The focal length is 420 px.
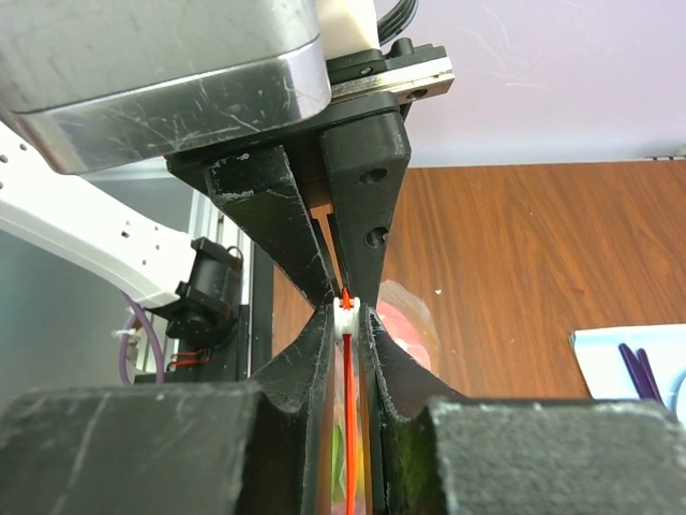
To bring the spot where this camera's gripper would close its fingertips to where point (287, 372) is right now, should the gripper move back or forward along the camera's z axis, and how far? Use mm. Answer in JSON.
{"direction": "back", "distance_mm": 63}

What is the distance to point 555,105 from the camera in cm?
64.0

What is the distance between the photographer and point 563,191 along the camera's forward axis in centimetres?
65.5

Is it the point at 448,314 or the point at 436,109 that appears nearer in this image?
the point at 448,314

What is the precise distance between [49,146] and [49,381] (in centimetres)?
54.6

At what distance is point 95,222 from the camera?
12.65 inches

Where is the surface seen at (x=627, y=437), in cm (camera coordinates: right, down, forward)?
(2.1, 1.3, 3.1)

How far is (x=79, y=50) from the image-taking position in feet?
0.16

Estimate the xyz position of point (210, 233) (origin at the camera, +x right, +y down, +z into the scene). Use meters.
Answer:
(-0.199, -0.043, 0.593)

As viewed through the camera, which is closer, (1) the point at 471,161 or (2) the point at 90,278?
(2) the point at 90,278

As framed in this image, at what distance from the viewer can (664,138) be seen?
719 millimetres

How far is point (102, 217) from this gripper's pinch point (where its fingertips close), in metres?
0.27

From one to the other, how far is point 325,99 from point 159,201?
630 millimetres

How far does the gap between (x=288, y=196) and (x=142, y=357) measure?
0.46 m

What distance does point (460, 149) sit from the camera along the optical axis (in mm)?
695

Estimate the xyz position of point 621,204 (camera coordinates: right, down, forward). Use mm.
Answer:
(417, -92, 645)

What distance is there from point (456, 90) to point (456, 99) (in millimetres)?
15

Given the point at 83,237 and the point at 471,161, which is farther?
the point at 471,161

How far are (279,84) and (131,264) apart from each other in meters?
0.33

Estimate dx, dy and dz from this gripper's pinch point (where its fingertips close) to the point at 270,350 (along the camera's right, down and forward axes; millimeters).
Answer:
(-97, 87, 363)

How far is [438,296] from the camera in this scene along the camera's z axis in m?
0.55

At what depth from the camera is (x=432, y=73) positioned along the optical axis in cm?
11.4

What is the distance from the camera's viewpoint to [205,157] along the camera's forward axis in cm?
10.6

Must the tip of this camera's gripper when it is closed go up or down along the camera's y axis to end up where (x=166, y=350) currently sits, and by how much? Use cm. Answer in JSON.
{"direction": "down", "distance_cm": 8.4}

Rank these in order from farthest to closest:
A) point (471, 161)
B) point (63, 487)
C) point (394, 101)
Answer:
point (471, 161) → point (394, 101) → point (63, 487)

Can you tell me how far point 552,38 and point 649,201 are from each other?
0.30 m

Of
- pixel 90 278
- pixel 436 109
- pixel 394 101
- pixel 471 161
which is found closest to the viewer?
pixel 394 101
